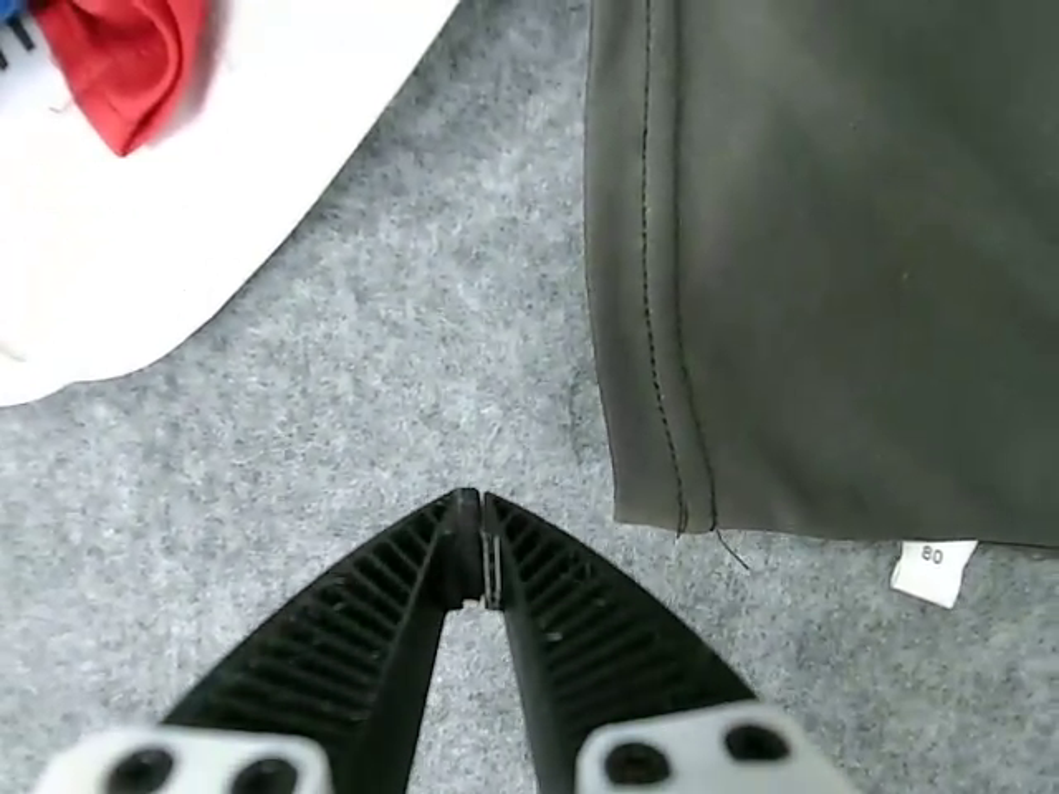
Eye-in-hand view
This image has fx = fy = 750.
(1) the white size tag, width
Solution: 1.4 centimeters
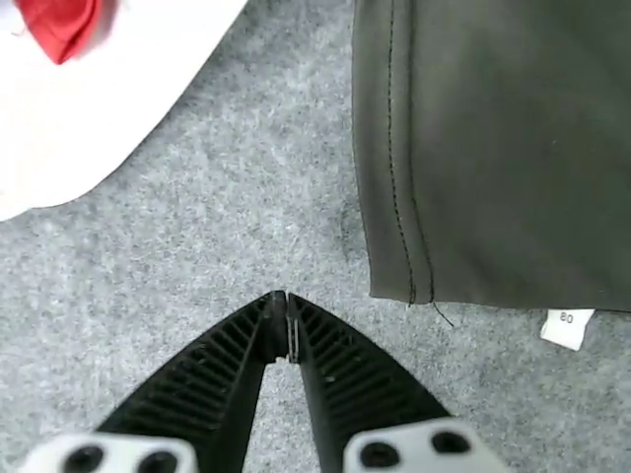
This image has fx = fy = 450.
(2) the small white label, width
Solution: 1.5 centimeters
